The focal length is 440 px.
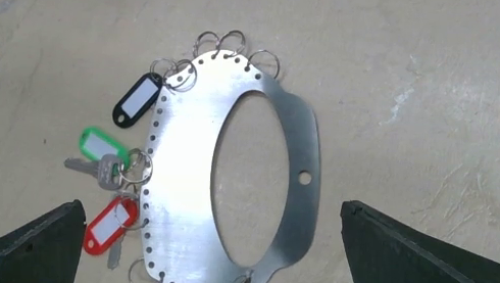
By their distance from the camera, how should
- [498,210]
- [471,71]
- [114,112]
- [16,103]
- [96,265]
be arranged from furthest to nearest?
[16,103]
[114,112]
[96,265]
[471,71]
[498,210]

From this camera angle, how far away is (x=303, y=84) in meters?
0.30

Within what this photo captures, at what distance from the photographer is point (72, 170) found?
1.061ft

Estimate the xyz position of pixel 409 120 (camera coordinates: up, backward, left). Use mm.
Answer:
(13, -280, -98)

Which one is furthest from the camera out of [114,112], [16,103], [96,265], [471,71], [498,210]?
[16,103]

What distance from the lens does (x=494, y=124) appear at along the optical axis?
269mm

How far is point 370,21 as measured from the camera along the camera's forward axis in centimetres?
30.0

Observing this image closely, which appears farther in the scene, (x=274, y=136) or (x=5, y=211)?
(x=5, y=211)

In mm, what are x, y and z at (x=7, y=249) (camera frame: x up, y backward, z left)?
(-24, -96, 55)

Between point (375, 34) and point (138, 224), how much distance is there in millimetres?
205

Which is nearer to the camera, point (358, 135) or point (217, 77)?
point (358, 135)

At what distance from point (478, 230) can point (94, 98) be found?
0.893 ft

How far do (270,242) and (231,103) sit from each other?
0.315 ft

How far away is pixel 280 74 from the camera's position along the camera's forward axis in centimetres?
30.5

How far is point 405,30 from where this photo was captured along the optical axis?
11.55 inches

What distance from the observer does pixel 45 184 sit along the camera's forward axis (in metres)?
0.33

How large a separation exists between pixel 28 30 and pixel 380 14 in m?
0.28

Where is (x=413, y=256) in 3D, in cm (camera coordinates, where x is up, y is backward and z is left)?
(-2.5, -9.8, -3.5)

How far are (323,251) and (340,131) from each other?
7.6 cm

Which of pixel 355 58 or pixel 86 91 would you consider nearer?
pixel 355 58

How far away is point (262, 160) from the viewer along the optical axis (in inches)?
11.58

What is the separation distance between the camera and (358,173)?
27.9cm

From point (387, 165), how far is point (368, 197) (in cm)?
2.3
